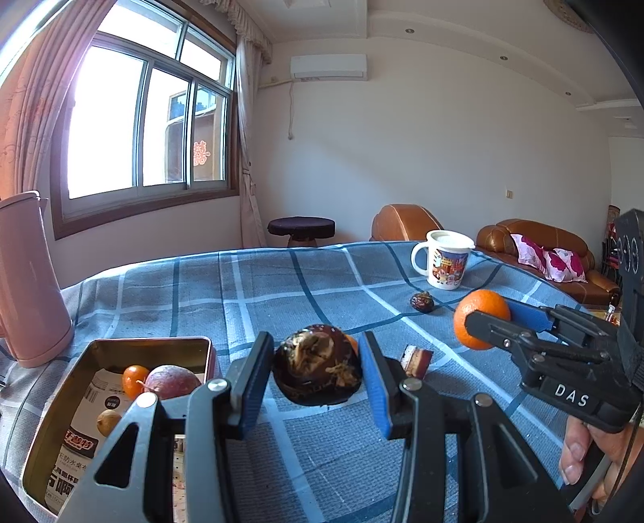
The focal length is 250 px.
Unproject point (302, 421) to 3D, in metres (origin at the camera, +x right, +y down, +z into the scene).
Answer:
(-0.010, 0.120, 0.176)

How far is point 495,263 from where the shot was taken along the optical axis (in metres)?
0.426

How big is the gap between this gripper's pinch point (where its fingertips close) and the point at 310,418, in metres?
0.098

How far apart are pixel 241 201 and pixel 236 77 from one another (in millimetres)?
1278

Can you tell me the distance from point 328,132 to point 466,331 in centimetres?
253.1

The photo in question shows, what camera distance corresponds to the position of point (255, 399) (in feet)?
0.258

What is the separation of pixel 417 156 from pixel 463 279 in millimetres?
2194

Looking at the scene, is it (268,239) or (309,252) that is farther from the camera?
(268,239)

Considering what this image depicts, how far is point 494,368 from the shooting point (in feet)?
0.712

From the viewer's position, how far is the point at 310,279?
16.25 inches

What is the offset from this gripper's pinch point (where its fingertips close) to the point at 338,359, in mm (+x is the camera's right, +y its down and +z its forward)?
(11, 3, -26)

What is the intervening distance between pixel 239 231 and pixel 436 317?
2.295 metres

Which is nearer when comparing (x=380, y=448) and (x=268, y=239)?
(x=380, y=448)

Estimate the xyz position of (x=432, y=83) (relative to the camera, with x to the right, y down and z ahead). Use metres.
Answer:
(1.247, -2.044, 1.793)

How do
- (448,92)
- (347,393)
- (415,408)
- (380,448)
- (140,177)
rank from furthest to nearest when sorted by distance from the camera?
(448,92)
(140,177)
(380,448)
(347,393)
(415,408)

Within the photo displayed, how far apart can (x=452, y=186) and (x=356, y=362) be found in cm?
268.0

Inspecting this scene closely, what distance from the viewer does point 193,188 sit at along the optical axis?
1.645 meters

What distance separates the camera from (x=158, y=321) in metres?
0.294

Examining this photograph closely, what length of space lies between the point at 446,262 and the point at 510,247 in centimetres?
223.1

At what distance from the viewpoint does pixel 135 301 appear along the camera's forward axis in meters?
0.305

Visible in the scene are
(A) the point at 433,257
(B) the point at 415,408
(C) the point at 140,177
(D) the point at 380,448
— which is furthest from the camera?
(C) the point at 140,177

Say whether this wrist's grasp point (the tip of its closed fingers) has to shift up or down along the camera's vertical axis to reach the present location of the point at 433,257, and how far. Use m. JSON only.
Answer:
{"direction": "up", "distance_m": 0.068}

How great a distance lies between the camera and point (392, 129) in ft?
6.811

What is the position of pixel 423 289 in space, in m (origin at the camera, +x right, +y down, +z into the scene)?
(0.206, 0.027, 0.437)

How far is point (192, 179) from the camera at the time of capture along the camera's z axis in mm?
1606

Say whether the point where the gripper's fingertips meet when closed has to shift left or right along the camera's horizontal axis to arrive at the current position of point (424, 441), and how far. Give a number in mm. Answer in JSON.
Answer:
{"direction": "right", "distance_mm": 28}

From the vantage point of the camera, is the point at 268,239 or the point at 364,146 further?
the point at 268,239
